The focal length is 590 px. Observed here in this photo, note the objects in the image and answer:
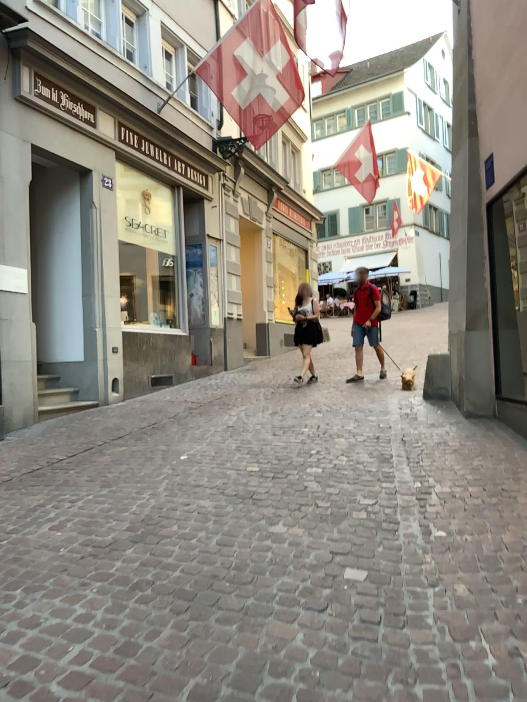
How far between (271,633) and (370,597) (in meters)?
0.48

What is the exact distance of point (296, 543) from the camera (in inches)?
117

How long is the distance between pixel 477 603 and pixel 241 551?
1.09 m

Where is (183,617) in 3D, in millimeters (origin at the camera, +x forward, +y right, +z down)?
(2291, -305, 1066)

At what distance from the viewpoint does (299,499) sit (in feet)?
11.7

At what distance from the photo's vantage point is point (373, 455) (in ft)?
14.6

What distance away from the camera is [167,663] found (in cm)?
200

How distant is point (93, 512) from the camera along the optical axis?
3.42m

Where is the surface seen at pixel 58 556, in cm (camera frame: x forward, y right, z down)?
(285, -99, 103)

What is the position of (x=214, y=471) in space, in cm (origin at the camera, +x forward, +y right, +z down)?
(413, -34, 90)

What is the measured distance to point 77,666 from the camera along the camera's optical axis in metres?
1.98

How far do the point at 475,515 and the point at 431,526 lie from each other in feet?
0.97

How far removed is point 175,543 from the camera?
2.98 meters

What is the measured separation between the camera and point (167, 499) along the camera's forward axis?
3.61 metres

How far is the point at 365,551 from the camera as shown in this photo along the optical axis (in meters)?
2.87
